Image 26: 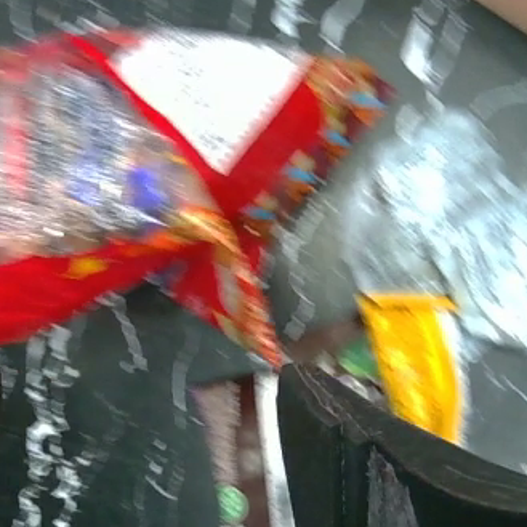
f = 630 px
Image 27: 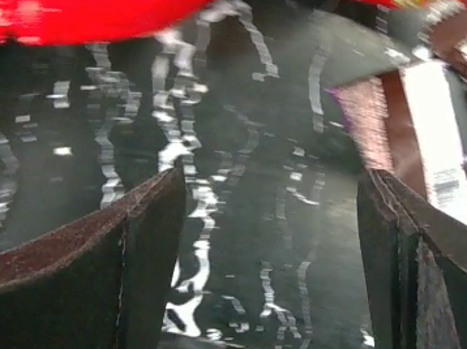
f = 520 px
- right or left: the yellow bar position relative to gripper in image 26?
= right
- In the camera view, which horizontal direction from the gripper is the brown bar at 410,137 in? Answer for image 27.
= right
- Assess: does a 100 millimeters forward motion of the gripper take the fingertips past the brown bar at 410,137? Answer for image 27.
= Yes.
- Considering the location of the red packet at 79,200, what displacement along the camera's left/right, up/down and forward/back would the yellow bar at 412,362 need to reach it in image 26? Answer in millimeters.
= 132 left; 61 up; 30 back
